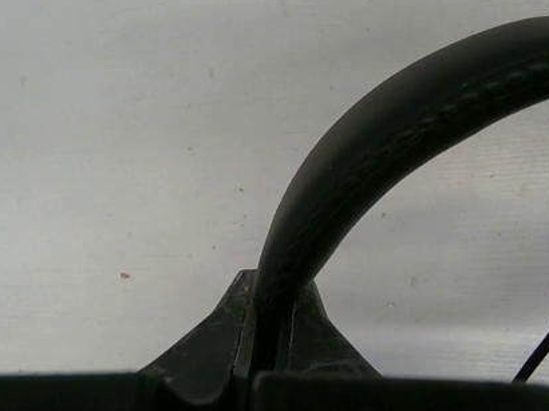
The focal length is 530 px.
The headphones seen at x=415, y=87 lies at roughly 0.10 meters from the camera.
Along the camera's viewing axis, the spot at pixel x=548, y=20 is 0.09 meters out.
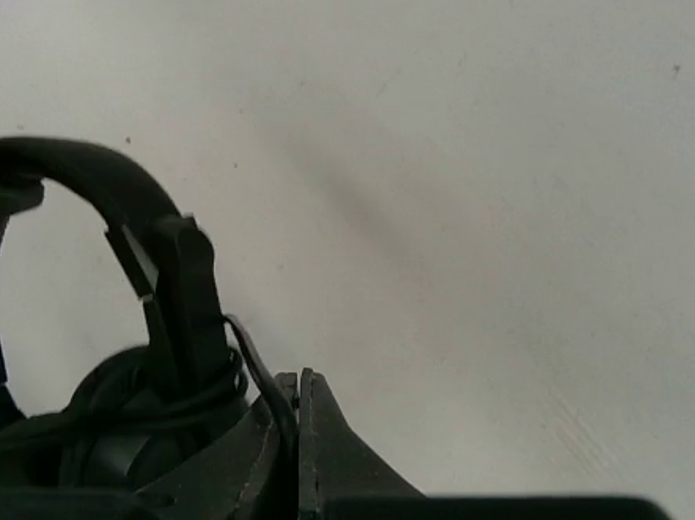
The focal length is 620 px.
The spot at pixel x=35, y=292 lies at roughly 0.49 meters from the camera.
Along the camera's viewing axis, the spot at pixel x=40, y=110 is 0.55 meters out.
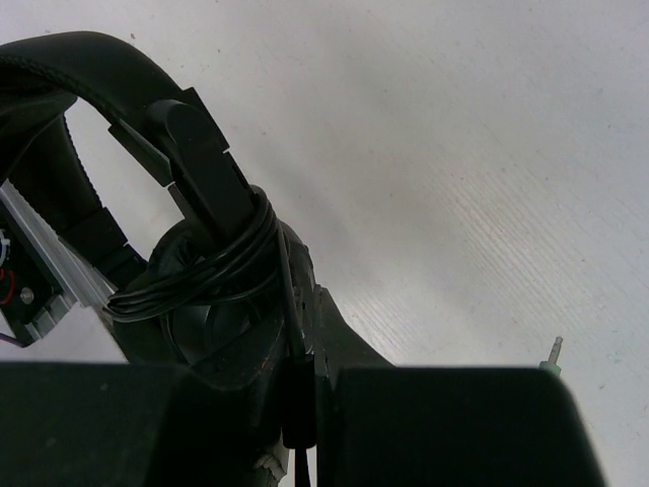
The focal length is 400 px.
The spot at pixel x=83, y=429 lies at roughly 0.03 meters from the camera.
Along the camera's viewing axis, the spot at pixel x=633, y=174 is 0.29 meters out.
